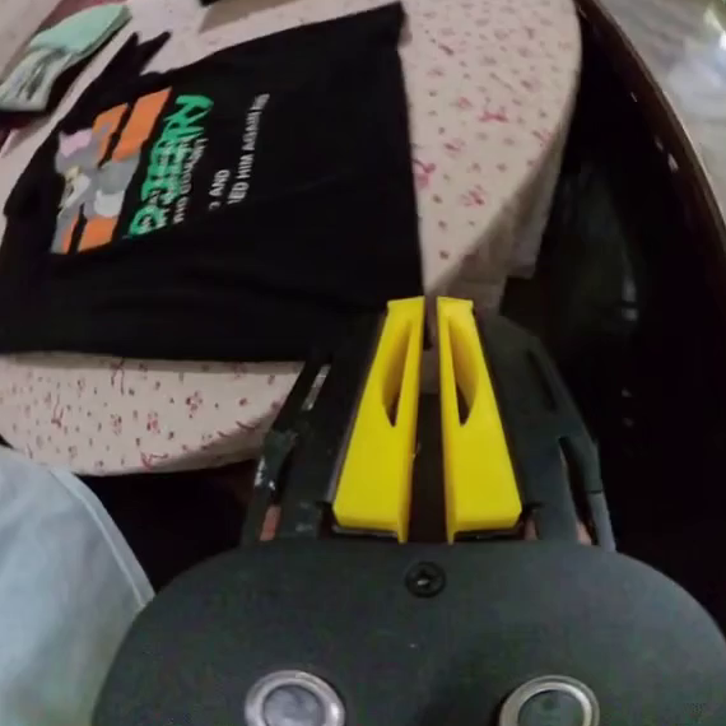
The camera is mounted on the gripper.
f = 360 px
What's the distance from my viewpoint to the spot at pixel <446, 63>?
Maybe 10.7 in.
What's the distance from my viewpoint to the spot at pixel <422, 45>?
Maybe 11.0 in.
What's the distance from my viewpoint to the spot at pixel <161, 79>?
Maybe 14.4 in.
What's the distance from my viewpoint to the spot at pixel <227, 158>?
Maybe 12.1 in.
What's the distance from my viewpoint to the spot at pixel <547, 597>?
Maybe 1.7 in.
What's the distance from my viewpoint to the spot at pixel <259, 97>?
Maybe 12.3 in.
